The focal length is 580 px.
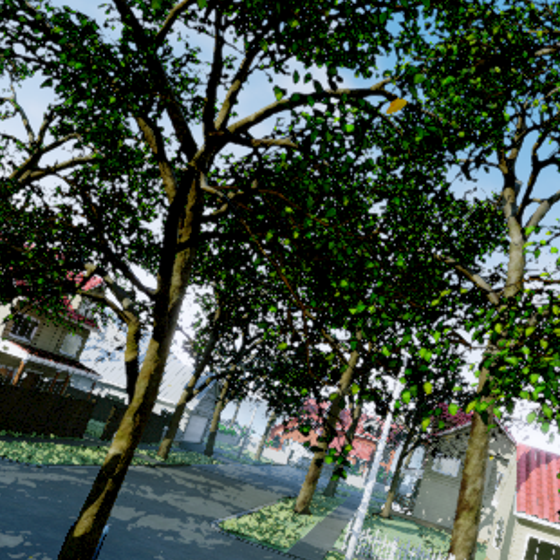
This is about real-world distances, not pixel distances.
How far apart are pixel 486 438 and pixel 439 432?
2045 centimetres

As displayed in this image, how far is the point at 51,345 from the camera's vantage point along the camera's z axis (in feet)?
126

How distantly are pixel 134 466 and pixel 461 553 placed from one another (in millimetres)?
16608

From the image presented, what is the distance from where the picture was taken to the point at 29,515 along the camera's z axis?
614 inches

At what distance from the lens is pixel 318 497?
40.8 metres

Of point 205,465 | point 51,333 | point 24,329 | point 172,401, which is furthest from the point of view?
point 172,401

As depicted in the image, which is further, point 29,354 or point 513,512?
point 29,354

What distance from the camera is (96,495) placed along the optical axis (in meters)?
8.26

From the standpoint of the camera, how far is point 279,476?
5040cm

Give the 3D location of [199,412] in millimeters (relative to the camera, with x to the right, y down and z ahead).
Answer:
(-6485, 11641, 51078)

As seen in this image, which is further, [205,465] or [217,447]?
[217,447]

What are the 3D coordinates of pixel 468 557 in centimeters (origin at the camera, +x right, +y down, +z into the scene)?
(802, 1174, 2287)

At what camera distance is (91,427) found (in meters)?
41.5

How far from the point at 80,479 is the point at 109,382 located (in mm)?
28947

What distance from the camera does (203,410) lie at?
5180cm

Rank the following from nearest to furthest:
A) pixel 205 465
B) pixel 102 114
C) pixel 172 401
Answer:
pixel 102 114 < pixel 205 465 < pixel 172 401

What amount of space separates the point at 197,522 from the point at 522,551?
50.4 feet

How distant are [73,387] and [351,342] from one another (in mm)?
45563

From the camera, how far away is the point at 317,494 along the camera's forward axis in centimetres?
4404

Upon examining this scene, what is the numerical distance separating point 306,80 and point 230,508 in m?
24.2

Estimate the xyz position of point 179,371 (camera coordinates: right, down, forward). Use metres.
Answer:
(-8.34, 8.24, 52.63)

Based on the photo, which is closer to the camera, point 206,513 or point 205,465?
point 206,513

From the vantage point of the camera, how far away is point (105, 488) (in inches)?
326
